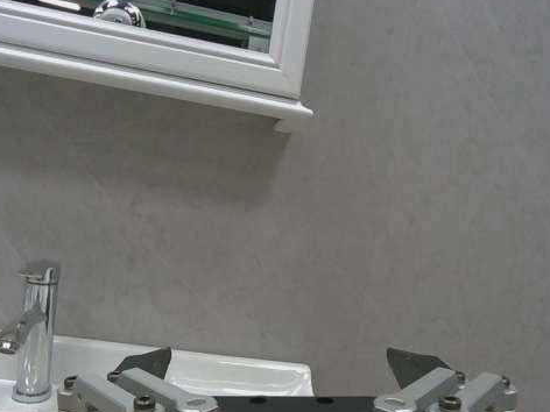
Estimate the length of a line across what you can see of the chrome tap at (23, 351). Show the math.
Actual size ≈ 19.3 cm
Endpoints: (20, 402), (29, 263)
Apparent size = √((29 − 20)² + (402 − 263)²) = 139 px
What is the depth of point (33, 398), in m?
0.618
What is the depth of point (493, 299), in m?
0.792
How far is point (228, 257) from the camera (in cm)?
72.1
